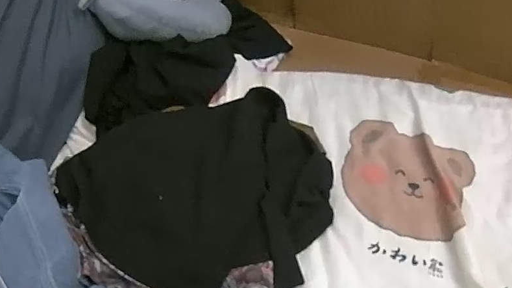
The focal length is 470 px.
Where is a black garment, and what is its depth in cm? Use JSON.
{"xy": [188, 196], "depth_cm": 59.0}
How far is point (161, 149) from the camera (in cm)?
61.1
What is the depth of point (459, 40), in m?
0.782
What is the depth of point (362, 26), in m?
0.860
